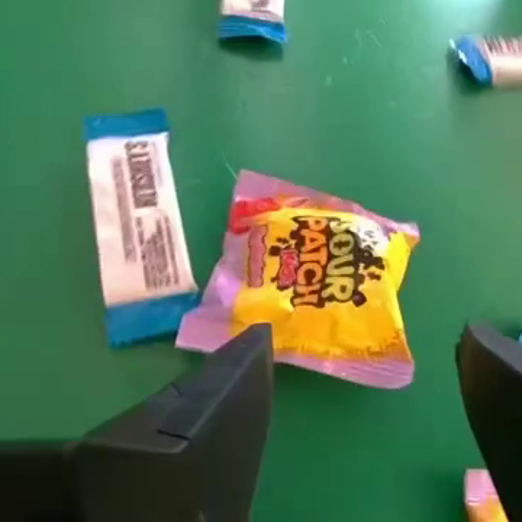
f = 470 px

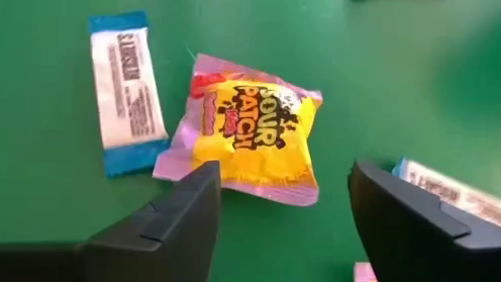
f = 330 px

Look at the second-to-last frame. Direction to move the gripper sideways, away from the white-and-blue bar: right.
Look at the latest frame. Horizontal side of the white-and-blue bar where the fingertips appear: right
